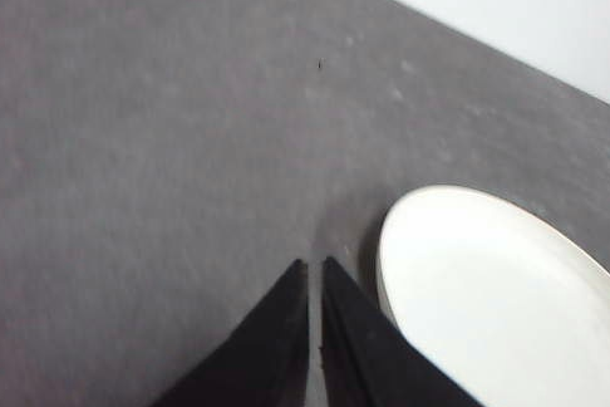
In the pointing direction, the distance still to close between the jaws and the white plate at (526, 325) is 16.4 cm.
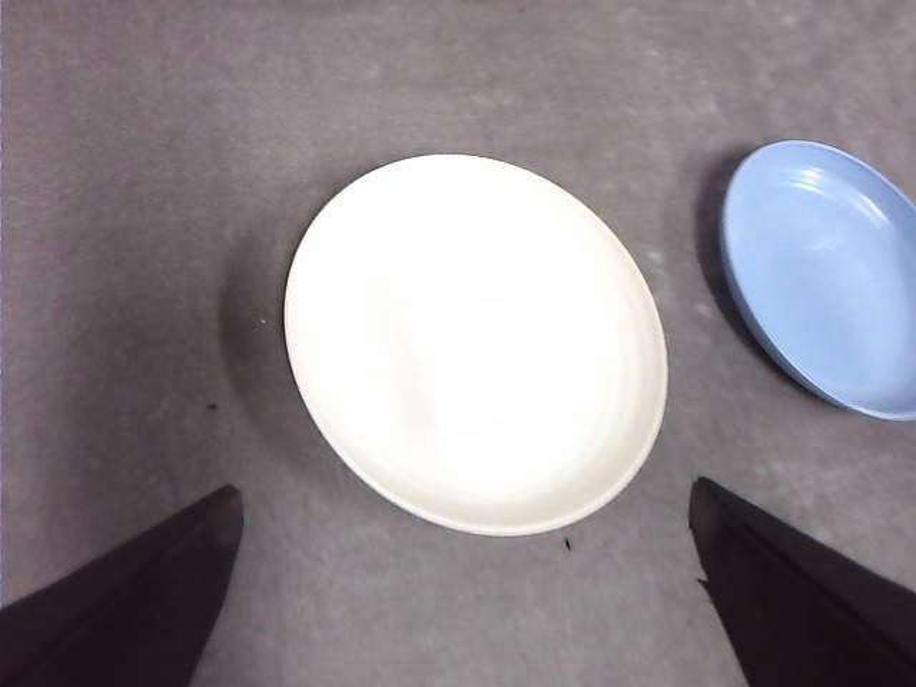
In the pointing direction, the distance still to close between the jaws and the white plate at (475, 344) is 21.7 cm.
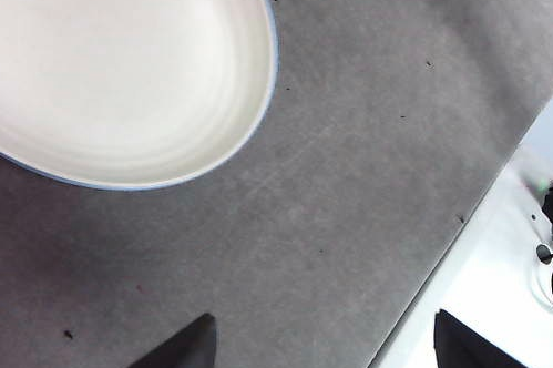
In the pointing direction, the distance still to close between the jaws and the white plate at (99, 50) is 20.4 cm.
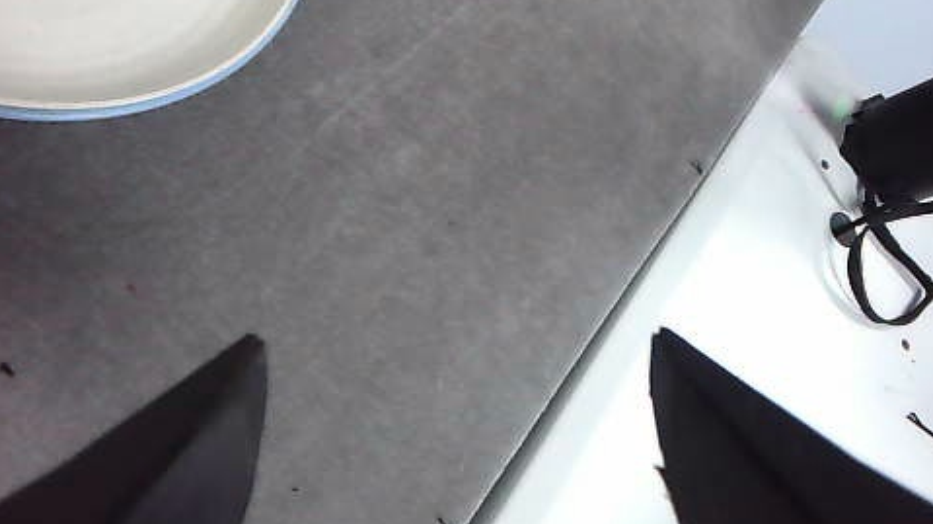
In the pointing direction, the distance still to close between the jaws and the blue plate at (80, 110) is 14.4 cm.
